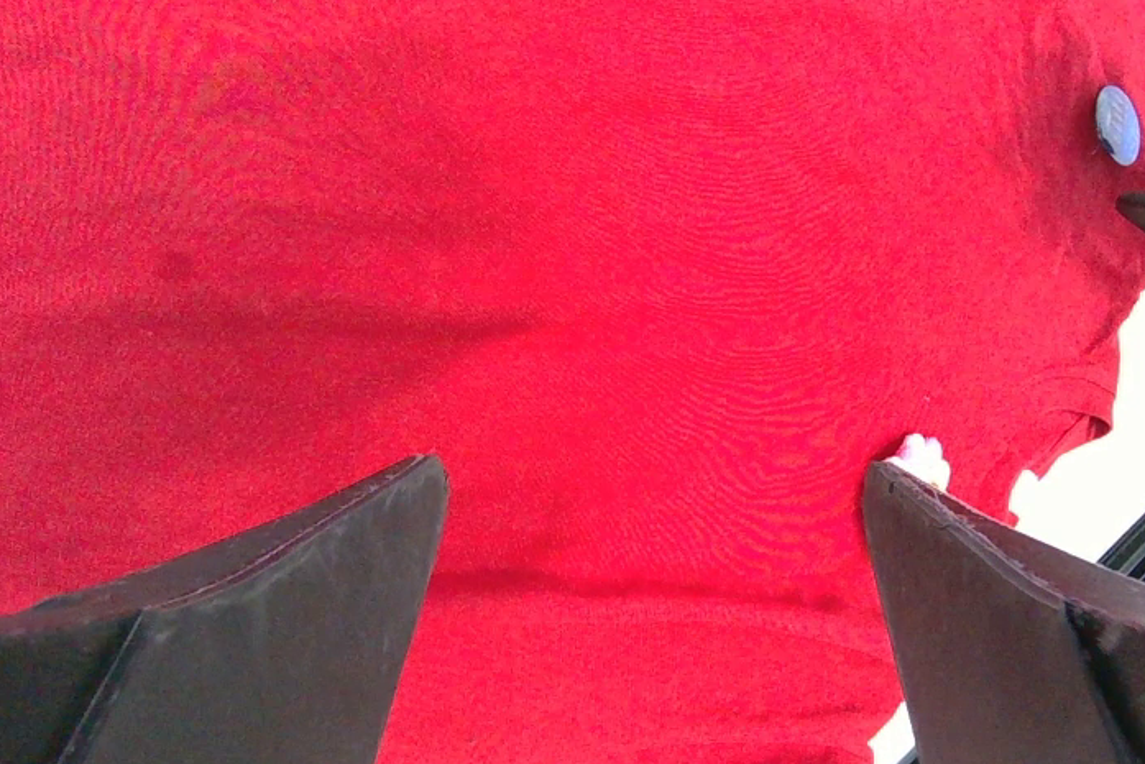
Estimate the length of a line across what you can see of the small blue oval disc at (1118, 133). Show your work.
Real size ≈ 4.2 cm
Edges: (1112, 85), (1123, 165)
Size in pixels = √((1123 - 1112)² + (165 - 85)²) = 81 px
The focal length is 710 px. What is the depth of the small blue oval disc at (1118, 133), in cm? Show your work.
Distance from the camera = focal length × real size / size in pixels = 710 × 4.2 / 81 = 36.8 cm
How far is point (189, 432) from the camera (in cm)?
18.0
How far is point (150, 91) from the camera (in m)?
0.16
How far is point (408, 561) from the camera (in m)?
0.13
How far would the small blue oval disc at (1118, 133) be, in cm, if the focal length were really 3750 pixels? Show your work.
Distance from the camera = focal length × real size / size in pixels = 3750 × 4.2 / 81 = 194.4 cm
